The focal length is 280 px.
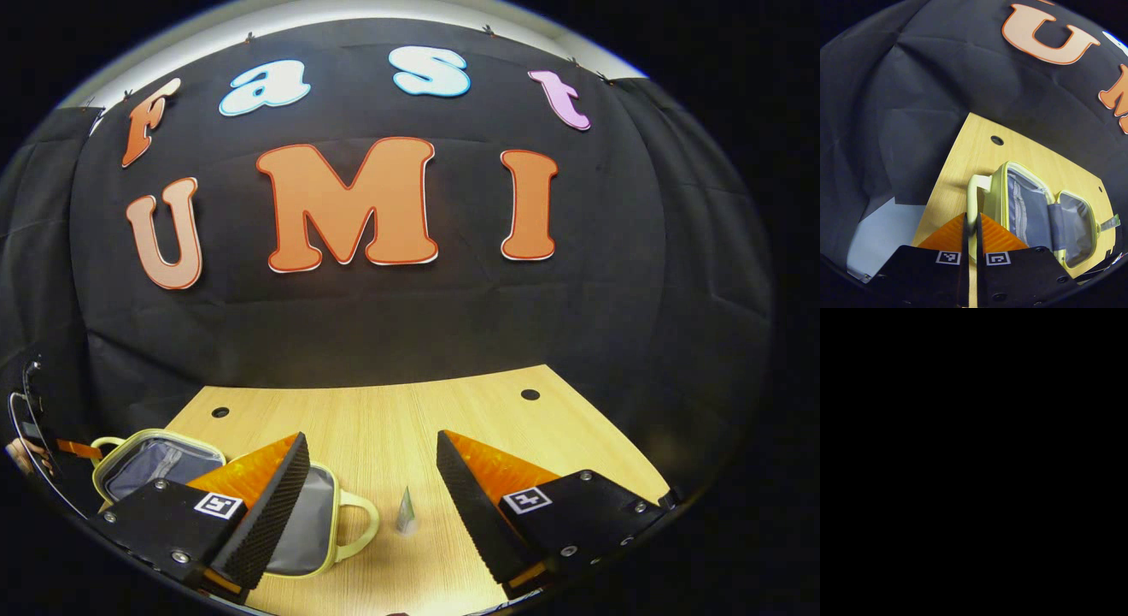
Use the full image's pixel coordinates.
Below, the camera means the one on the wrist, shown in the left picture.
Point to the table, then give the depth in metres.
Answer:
(415,419), 0.574 metres

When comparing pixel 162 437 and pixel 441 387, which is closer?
pixel 162 437

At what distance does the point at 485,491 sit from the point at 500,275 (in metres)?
0.574

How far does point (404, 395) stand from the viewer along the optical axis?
2.191 ft

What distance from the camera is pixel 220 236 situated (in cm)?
44.8

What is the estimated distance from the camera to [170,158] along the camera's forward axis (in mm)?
338

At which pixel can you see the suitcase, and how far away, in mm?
[158, 457], 276 mm

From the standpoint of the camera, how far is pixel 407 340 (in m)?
0.640

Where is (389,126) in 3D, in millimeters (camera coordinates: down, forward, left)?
(-395, 424, 21)

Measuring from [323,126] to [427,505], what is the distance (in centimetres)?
78.2

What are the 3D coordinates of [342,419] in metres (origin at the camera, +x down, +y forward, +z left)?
(0.290, 0.571, 0.147)

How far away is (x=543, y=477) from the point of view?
84mm

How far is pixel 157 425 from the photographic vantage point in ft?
1.636

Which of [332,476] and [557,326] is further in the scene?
[557,326]

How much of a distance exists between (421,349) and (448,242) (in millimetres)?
290

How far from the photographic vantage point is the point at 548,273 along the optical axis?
62.4 centimetres

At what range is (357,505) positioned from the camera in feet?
1.103

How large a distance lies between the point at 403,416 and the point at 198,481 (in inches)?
22.09

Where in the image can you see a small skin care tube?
[404, 513]

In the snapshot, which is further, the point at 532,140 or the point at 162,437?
the point at 532,140
